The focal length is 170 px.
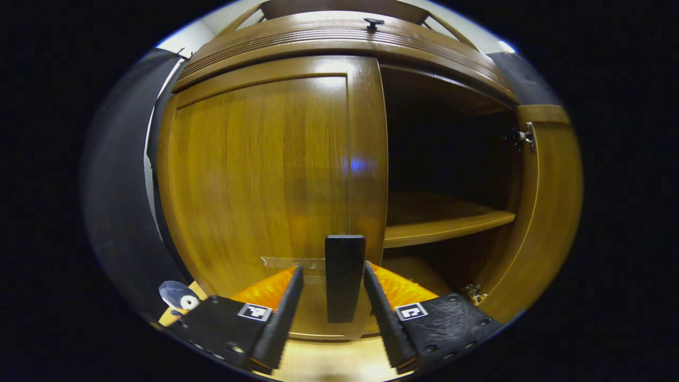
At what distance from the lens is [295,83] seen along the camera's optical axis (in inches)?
4.55

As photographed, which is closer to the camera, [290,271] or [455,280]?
[290,271]

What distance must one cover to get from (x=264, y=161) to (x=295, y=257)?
10.8cm

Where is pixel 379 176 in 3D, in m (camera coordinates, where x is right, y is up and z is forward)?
(0.034, 0.015, 0.136)

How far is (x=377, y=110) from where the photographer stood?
129mm

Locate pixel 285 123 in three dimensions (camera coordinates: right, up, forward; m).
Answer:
(-0.044, 0.065, 0.126)

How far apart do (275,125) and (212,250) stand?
173 mm

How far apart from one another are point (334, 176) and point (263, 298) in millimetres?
116

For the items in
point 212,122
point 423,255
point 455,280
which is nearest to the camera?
point 212,122

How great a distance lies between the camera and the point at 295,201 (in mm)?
143

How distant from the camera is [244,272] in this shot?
0.159 metres

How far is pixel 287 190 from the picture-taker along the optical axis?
0.140 metres

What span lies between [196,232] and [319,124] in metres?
0.191

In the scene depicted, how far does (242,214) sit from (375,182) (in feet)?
0.416

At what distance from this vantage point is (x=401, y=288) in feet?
0.284

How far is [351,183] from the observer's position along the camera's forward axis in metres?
0.138

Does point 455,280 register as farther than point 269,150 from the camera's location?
Yes

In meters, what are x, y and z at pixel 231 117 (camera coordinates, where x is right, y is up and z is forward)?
(-0.099, 0.078, 0.118)

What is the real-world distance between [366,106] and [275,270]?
0.206 metres

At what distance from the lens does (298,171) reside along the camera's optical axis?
0.137 meters

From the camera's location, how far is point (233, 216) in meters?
0.142

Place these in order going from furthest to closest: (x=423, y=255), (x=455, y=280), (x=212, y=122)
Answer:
(x=423, y=255) > (x=455, y=280) > (x=212, y=122)

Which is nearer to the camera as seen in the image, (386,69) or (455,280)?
(386,69)
